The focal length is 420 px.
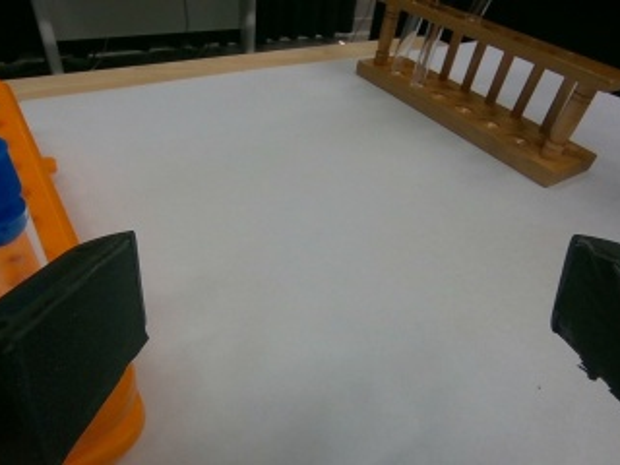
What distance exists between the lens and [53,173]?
251 millimetres

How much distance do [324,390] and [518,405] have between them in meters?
0.09

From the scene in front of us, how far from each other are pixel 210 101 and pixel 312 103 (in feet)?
0.31

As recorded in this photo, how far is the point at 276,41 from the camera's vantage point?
2.37 metres

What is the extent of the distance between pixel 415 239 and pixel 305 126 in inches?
5.91

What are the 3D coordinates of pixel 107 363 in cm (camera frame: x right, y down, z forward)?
(-3.5, 2.3, 7.2)

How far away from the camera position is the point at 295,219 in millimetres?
261

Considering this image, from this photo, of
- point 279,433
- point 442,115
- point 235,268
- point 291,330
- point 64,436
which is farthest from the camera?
point 442,115

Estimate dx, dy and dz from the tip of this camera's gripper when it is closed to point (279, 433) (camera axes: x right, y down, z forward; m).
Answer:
(-0.021, 0.069, 0.048)

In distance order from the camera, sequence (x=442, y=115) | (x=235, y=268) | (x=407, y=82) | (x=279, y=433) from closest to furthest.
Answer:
(x=279, y=433) → (x=235, y=268) → (x=442, y=115) → (x=407, y=82)

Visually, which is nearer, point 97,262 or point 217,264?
point 97,262

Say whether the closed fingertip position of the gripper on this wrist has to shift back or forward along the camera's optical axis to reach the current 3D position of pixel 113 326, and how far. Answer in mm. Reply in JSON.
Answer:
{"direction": "back", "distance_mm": 40}

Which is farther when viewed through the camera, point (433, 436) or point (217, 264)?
point (217, 264)

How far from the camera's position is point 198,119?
0.34m

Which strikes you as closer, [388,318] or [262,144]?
[388,318]

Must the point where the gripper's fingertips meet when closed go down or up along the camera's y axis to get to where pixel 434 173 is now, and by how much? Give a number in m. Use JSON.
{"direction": "up", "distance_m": 0.053}

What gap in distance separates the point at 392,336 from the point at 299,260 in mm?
65

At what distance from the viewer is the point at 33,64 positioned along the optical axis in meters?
1.76

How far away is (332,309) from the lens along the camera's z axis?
21.1 centimetres

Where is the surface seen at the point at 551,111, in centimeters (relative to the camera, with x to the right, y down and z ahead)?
(20.7, -10.4, 35.9)

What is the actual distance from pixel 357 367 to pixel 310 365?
2.1 cm

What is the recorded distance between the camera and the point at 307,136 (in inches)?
13.48

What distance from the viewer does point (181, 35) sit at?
205.5 centimetres

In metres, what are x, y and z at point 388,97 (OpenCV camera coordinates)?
(0.079, -0.136, 0.425)

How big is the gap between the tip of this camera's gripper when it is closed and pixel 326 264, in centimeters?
12.1

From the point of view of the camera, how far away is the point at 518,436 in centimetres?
17.2

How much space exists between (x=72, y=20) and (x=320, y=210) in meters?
1.58
